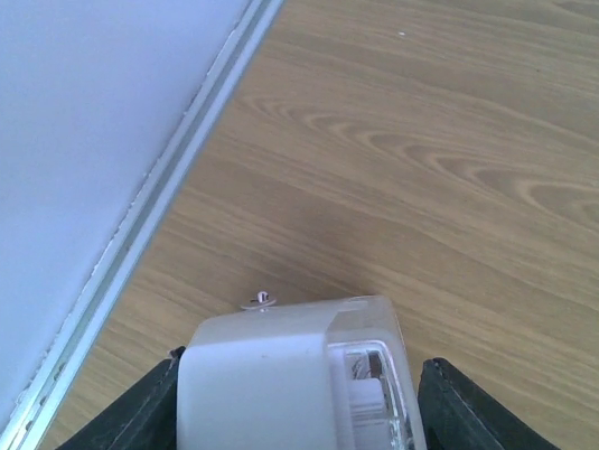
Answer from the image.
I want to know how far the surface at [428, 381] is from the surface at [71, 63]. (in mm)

268

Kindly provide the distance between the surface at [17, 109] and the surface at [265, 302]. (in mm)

182

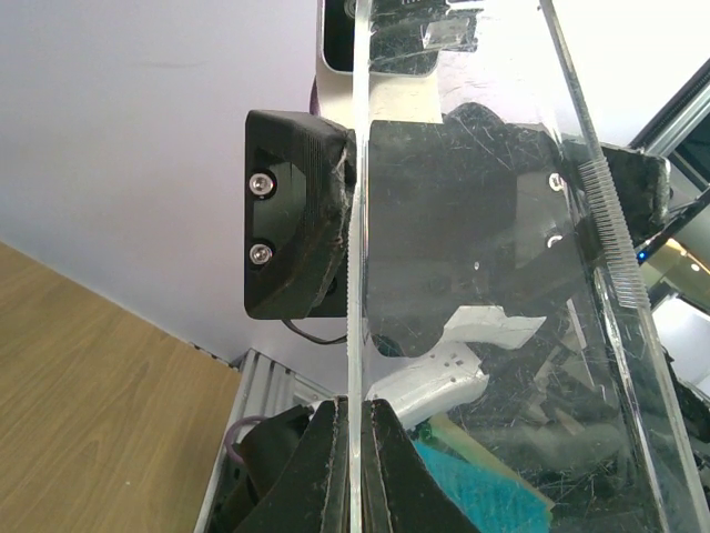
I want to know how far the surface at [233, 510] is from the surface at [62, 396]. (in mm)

212

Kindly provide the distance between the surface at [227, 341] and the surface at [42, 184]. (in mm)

343

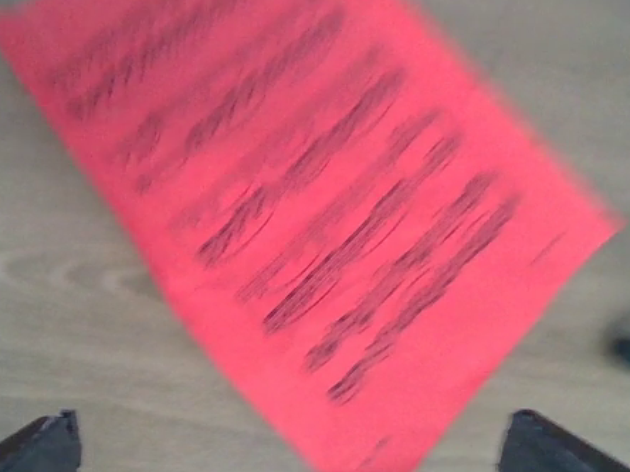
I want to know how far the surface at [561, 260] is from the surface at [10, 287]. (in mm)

282

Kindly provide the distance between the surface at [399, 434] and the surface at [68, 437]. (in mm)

209

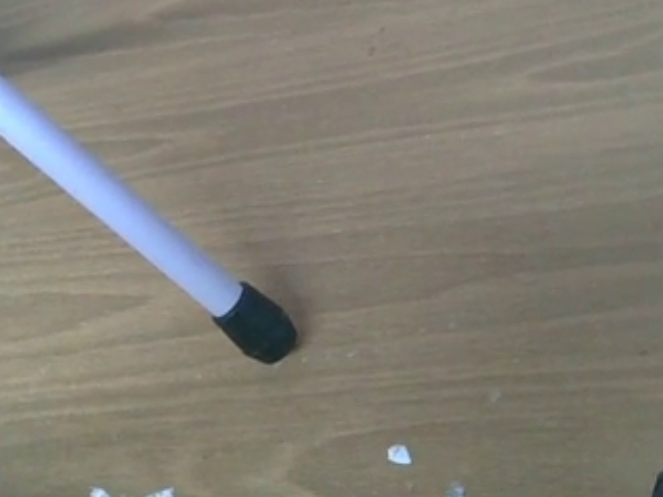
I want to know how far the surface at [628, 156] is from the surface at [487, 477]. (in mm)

115

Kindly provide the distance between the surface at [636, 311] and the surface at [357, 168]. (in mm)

108

